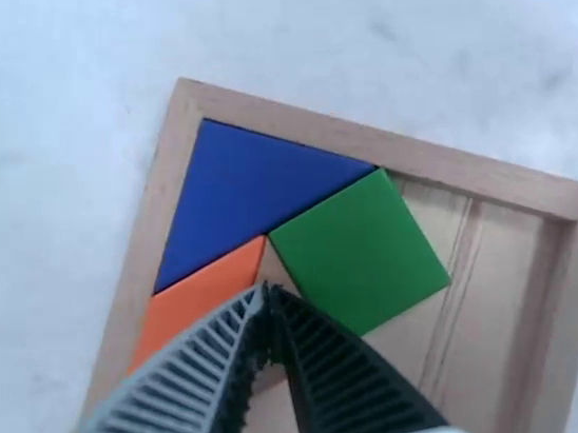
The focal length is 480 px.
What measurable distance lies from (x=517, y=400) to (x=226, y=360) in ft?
0.267

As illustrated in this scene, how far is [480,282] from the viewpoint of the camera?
0.132 meters

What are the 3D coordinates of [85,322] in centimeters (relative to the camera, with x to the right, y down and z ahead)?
(-5.9, 3.1, 13.9)

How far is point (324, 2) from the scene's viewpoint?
0.480 ft

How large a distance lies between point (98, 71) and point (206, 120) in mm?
36

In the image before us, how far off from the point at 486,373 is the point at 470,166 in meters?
0.057

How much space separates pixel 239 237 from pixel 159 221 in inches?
0.94

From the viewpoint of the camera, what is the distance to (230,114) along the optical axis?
13.8cm

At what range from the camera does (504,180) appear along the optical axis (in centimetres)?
13.3

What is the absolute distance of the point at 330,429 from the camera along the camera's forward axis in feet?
0.274

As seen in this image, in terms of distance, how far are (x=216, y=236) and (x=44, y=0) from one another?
89 millimetres

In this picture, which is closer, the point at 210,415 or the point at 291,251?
the point at 210,415

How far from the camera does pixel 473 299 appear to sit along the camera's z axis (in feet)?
0.432

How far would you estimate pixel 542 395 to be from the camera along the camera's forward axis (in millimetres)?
126

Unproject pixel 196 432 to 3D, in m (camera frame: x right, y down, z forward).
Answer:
(-0.016, 0.037, 0.083)

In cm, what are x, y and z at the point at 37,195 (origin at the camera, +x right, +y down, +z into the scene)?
(-7.4, -0.6, 14.2)

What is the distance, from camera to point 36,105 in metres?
0.143

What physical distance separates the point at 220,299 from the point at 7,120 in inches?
3.28

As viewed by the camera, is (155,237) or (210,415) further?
(155,237)

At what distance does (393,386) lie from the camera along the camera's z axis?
9.0 cm

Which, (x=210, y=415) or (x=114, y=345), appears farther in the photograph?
(x=114, y=345)
